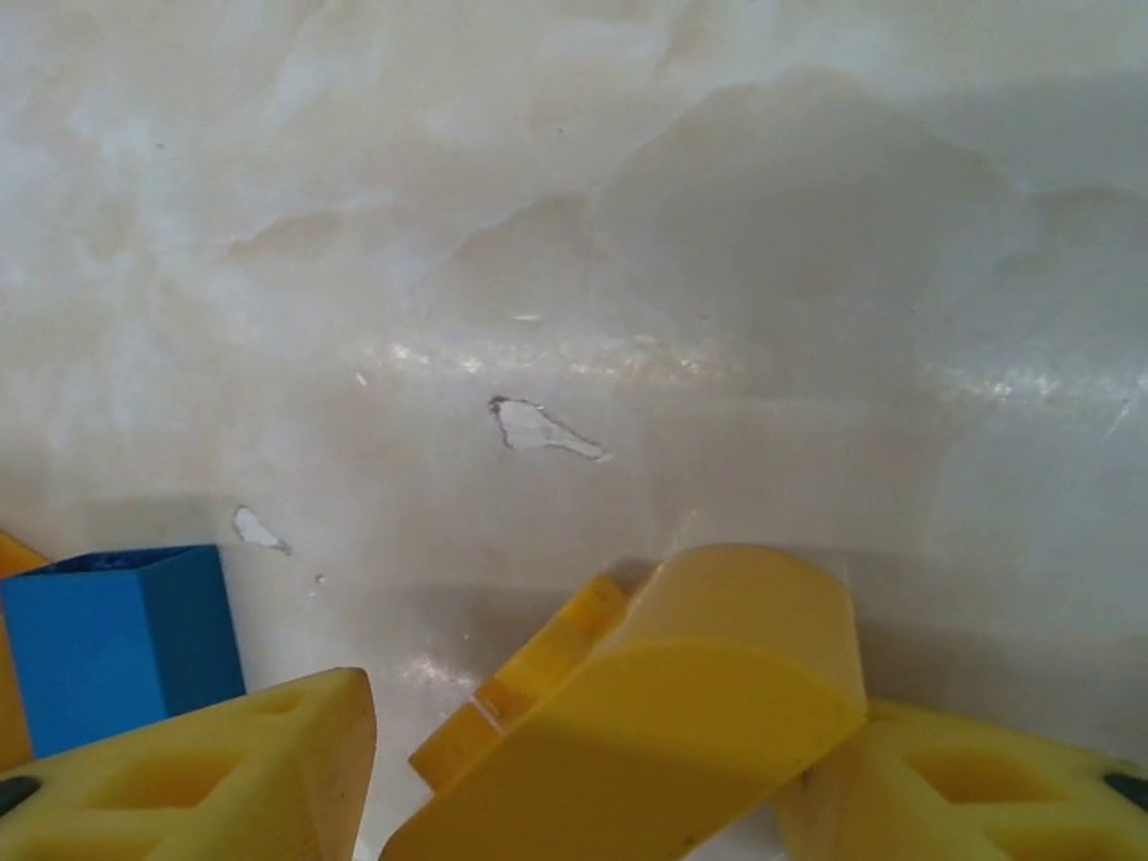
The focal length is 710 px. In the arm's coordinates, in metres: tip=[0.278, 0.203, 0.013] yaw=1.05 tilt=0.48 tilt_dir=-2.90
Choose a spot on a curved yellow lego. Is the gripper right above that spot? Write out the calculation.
Curved yellow lego: at (664, 704)
Where the gripper would land: (579, 704)
Gap right in the image ≈ 0.016 m
Gap up in the image ≈ 0.014 m
Image right, in the arm's axes = (cos(yaw), sin(yaw)) = (cos(1.05), sin(1.05)) = (0.498, 0.867)
Image up, in the arm's axes = (-sin(yaw), cos(yaw)) = (-0.867, 0.498)
Move = gap right × image right + gap up × image up = 0.016 × (0.498, 0.867) + 0.014 × (-0.867, 0.498) = (-0.004, 0.021) m
Goal = tip + move = (0.278, 0.203) + (-0.004, 0.021) = (0.274, 0.224) m
Length of the move = √((-0.004)² + 0.021²) = 0.021 m
Lined up (within 0.02 m)? 0.021 ≥ 0.02, so no
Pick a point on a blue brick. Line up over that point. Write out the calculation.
Blue brick: at (121, 637)
Where the gripper would land: (579, 704)
Gap right in the image ≈ -0.070 m
Gap up in the image ≈ 0.004 m
Image right, in the arm's axes = (cos(yaw), sin(yaw)) = (cos(1.05), sin(1.05)) = (0.498, 0.867)
Image up, in the arm's axes = (-sin(yaw), cos(yaw)) = (-0.867, 0.498)
Move = gap right × image right + gap up × image up = -0.070 × (0.498, 0.867) + 0.004 × (-0.867, 0.498) = (-0.038, -0.059) m
Goal = tip + move = (0.278, 0.203) + (-0.038, -0.059) = (0.240, 0.144) m
Length of the move = √((-0.038)² + (-0.059)²) = 0.070 m
Already lined up (within 0.02 m)? 0.070 ≥ 0.02, so no
